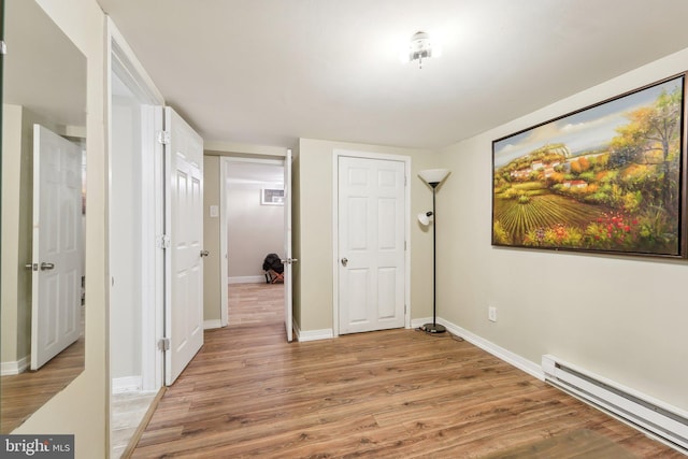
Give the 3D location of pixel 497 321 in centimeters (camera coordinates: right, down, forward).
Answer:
(148, 89, 265)

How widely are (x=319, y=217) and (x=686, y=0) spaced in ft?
8.87

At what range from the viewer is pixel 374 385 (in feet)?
7.07

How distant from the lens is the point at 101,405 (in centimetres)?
121

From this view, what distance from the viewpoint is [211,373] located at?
7.65 ft

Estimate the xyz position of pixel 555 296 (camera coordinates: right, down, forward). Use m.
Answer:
(1.66, 0.52, 2.15)

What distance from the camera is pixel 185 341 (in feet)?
7.83

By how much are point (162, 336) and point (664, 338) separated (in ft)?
10.7

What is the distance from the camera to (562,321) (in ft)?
6.86

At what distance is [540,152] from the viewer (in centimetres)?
222

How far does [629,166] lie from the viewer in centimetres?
168

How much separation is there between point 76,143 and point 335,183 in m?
2.30

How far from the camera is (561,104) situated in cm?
207

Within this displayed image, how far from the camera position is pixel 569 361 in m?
2.05

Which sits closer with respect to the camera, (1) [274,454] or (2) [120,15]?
(2) [120,15]

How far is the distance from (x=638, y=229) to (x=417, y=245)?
1.99 meters

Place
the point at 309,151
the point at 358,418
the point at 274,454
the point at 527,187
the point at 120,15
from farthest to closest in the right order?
1. the point at 309,151
2. the point at 527,187
3. the point at 358,418
4. the point at 274,454
5. the point at 120,15

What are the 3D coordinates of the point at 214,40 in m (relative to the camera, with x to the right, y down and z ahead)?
(-0.67, -0.98, 1.41)

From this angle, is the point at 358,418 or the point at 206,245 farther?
the point at 206,245

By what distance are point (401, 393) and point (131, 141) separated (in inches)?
109

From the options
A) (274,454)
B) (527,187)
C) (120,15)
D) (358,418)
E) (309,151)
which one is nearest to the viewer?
(120,15)

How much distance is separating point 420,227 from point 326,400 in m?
2.24

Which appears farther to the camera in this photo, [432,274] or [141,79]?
[432,274]
